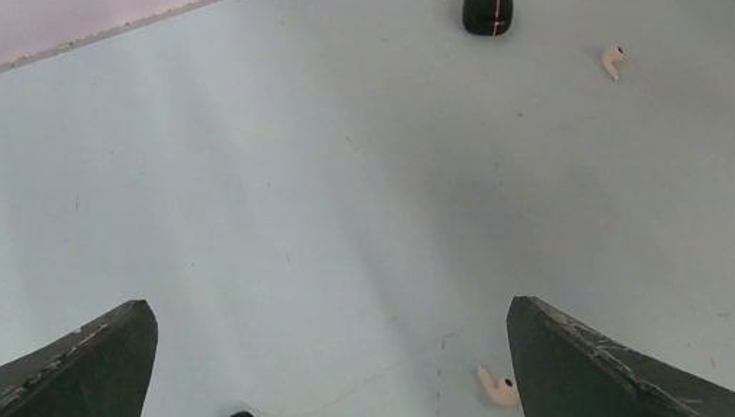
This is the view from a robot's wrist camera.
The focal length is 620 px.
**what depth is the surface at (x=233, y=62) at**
About 55.6 cm from the camera.

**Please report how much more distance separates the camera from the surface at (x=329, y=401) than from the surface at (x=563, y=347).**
Roughly 27.9 cm farther from the camera.

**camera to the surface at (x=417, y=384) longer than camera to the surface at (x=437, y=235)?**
no

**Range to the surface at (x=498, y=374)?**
Around 40.5 cm.

